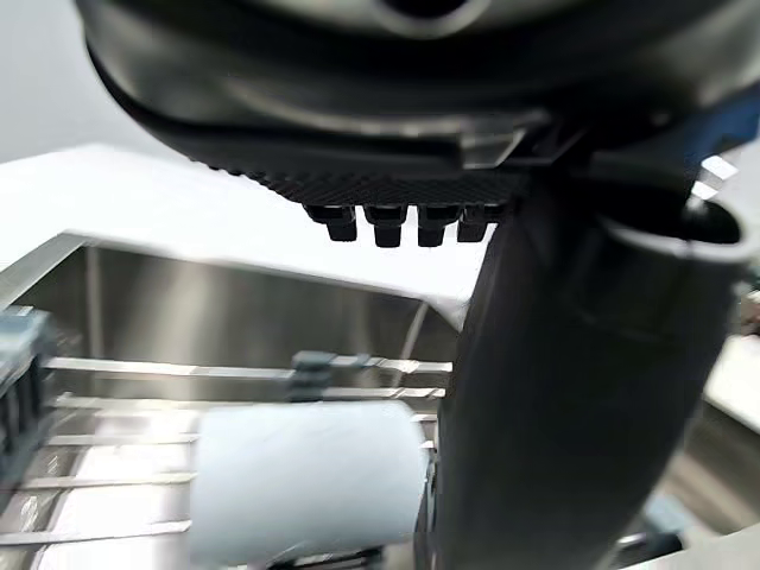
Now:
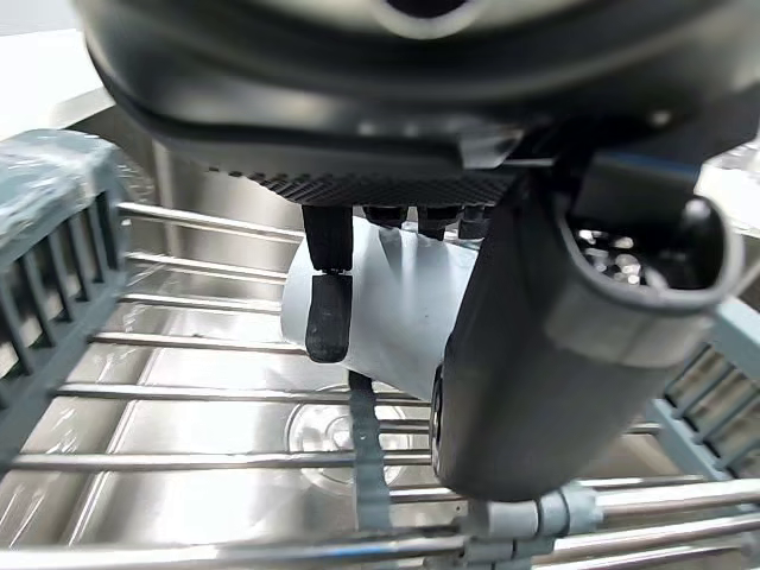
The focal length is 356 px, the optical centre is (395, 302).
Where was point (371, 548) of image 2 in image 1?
out of view
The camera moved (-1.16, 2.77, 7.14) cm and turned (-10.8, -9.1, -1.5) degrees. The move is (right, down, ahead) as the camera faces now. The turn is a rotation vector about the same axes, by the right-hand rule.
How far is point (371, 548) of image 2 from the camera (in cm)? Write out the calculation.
In image 1: out of view, so can't triangulate
Depth by eye ≈ 9.0 cm
